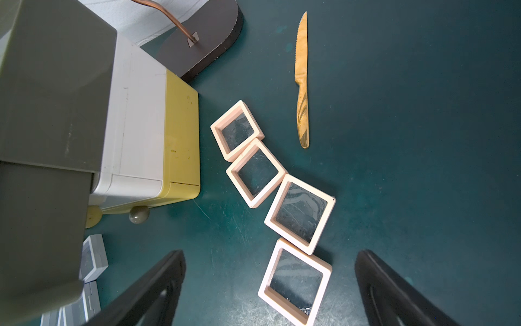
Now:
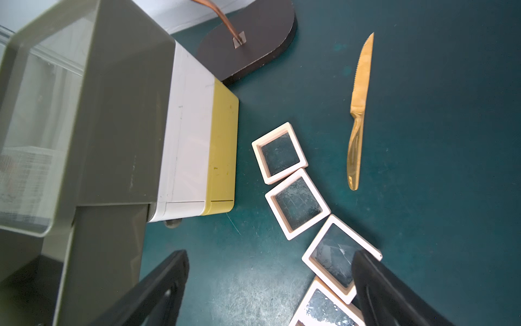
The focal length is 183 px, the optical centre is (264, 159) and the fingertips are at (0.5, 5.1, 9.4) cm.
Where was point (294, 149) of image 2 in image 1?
[249, 123]
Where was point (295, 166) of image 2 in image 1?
[250, 137]
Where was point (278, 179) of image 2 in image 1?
[236, 153]
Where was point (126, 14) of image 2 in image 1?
out of view
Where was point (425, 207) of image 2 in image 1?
[369, 149]
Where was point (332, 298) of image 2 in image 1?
[295, 253]
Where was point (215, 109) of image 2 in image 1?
[169, 97]
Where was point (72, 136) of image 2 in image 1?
out of view
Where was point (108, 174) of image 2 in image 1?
[38, 136]
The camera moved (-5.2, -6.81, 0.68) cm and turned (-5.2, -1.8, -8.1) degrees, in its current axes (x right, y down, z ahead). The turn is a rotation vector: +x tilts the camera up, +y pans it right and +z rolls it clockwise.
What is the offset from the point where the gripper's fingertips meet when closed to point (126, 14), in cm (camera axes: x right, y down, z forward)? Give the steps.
Same point in image 1: out of view, so can't triangulate
Estimated depth ≈ 16.3 cm
Right of the camera ≈ -12.4 cm
Down from the camera ≈ -12.1 cm
Offset = (right, down, depth) - fingertips = (-12.4, -12.1, 16.3) - (0.5, 5.1, 9.4) = (-12.9, -17.2, 6.9) cm
Between the fingers? no
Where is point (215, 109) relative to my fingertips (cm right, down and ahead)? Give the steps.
Same point in image 1: (169, 97)
Lens distortion: small
With the camera's turn undone = (169, 97) rotated by (5.2, 1.8, 8.1) degrees = (184, 66)
Disparity in y = 66 - 109 = -43 px
Pixels from centre = 66 - 159 = -93 px
Depth = (focal length * move down - pixels from centre * move ahead) / disparity = (183 * (-6.81) - (-93) * 0.68) / (-43) = (-1246.23 - (-63.24)) / (-43) = -1182.99 / (-43) = 27.5 cm
Right of the camera ≈ -7.3 cm
Down from the camera ≈ -6.9 cm
Offset = (right, down, depth) - fingertips = (-7.3, -6.9, 27.5) - (0.5, 5.1, 9.4) = (-7.8, -12.0, 18.1) cm
Between the fingers? no
